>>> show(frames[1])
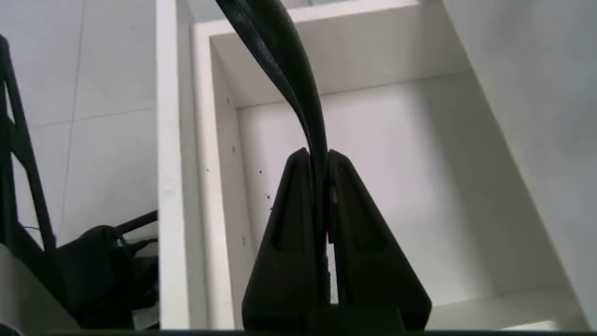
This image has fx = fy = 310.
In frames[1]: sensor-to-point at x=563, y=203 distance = 16.0 cm
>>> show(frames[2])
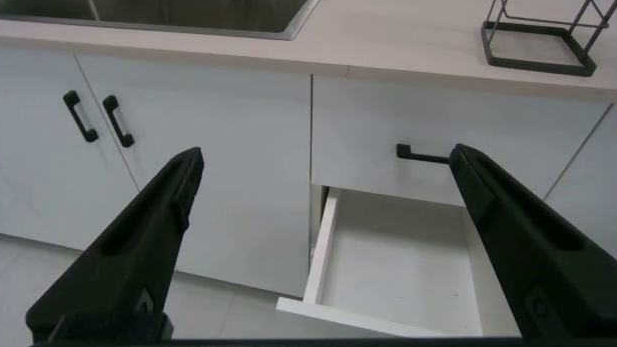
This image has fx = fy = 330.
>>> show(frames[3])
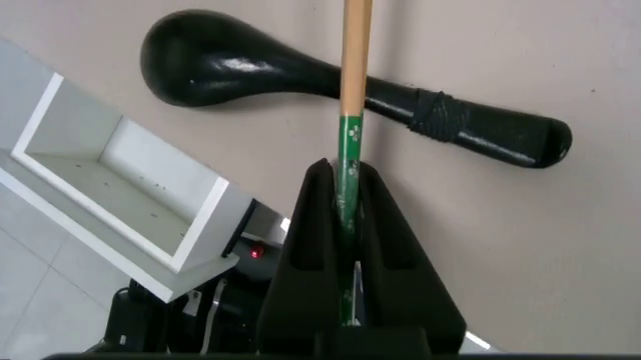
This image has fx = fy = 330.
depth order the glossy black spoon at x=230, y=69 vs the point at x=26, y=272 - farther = the point at x=26, y=272
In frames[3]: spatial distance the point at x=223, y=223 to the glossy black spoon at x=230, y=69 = 42.0 cm
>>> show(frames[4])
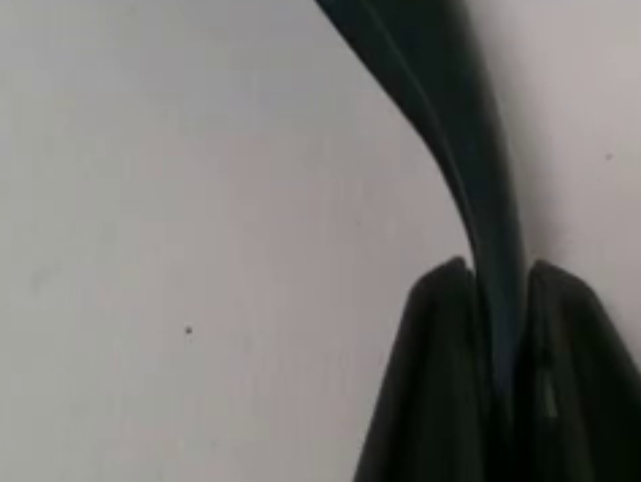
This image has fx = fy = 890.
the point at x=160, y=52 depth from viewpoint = 13.6 cm
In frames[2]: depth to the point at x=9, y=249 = 108.6 cm
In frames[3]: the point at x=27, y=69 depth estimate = 107.9 cm
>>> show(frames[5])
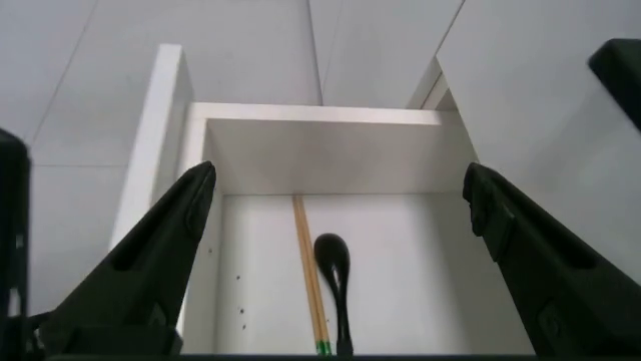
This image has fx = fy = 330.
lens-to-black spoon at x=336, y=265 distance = 35.2 cm
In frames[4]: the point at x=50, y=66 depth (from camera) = 13.7 cm
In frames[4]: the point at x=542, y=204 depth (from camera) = 12.6 cm
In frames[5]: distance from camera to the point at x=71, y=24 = 115.2 cm
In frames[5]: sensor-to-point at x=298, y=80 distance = 101.0 cm
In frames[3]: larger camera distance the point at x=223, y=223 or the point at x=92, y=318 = the point at x=92, y=318
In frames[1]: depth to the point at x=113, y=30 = 104.1 cm
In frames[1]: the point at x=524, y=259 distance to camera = 33.9 cm
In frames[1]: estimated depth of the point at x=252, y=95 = 40.6 cm
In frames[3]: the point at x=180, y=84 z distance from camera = 12.5 cm
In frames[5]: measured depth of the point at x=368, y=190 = 40.6 cm
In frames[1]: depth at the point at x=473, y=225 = 35.5 cm
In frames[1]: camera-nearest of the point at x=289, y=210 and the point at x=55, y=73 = the point at x=289, y=210
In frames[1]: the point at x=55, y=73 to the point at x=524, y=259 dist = 133.6 cm
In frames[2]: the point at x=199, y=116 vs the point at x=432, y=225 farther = the point at x=432, y=225
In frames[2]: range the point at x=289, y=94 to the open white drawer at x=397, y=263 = 41.8 cm
